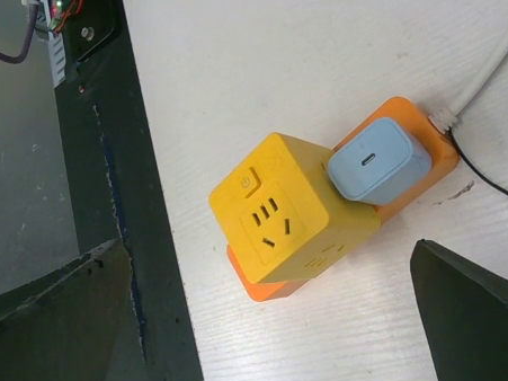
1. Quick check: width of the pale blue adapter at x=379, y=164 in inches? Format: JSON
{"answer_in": 1.7}
